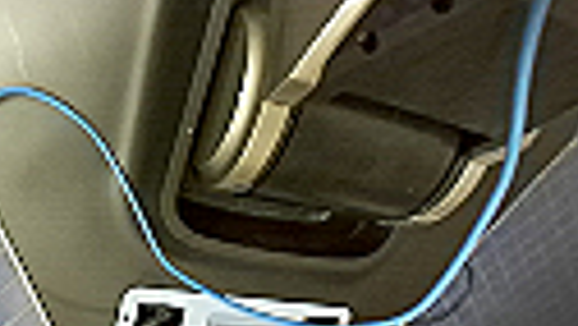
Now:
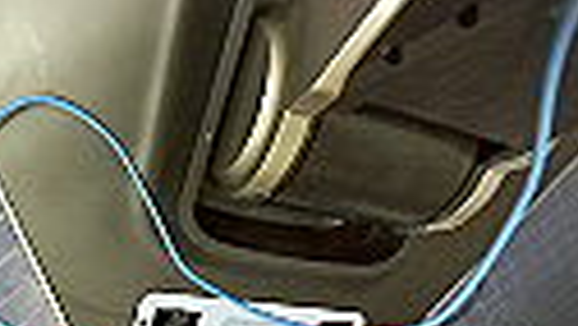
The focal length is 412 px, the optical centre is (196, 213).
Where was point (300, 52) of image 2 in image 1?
[279, 42]
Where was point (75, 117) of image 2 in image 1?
[53, 108]
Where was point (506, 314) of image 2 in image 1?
[496, 309]
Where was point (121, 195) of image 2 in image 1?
[103, 188]
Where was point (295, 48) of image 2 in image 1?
[275, 37]
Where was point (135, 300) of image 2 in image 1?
[117, 296]
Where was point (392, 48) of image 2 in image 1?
[368, 34]
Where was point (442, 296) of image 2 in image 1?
[427, 288]
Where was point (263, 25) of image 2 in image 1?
[244, 15]
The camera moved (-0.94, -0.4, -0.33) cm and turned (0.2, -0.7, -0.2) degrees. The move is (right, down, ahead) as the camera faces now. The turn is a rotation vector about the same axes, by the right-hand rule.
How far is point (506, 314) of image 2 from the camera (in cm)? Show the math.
Match in image 1: (496, 309)
Lens distortion: small
Corrected for the turn = (496, 309) rotated by (-0.2, 0.7, 0.2) degrees = (504, 312)
Shift in x = 504 - 506 = -2 px, too small to triangulate
Estimated depth ≈ 101.6 cm
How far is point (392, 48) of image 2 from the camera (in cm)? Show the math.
Match in image 1: (368, 34)
Lens distortion: small
Corrected for the turn = (368, 34) rotated by (-0.2, 0.7, 0.2) degrees = (374, 35)
Shift in x = 374 - 392 = -18 px
Pixels from centre = 374 - 196 = 178 px
Depth = (focal length × move right - pixels from centre × move ahead) / shift = (412 × (-0.94) - 178 × (-0.33)) / (-18) = (-387.28 - (-58.74)) / (-18) = -328.54 / (-18) = 18.3 cm
